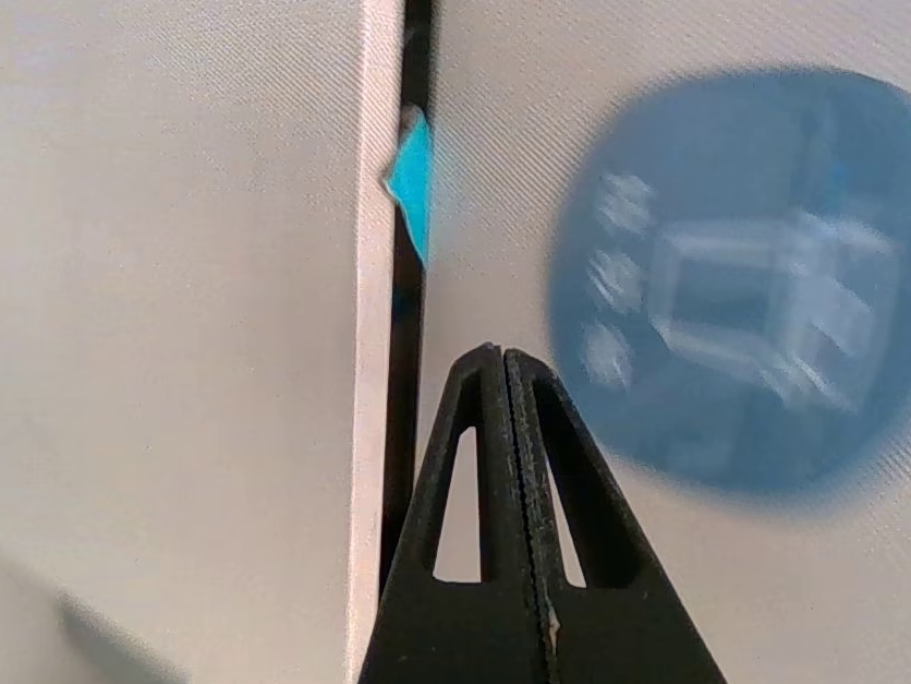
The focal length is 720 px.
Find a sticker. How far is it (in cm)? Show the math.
Pixel: (756, 247)
Opposite edges: (754, 72), (754, 493)
Span in pixels = 493 - 72 = 421 px
Physical span ≈ 8.8 cm
Distance from the camera = focal length * physical span / span in pixels = 720 * 8.8 / 421 = 15.0 cm
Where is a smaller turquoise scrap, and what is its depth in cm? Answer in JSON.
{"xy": [408, 181], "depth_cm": 19.7}
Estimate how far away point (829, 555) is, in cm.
15.2
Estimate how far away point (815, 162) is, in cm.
13.5
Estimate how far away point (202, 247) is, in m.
0.245
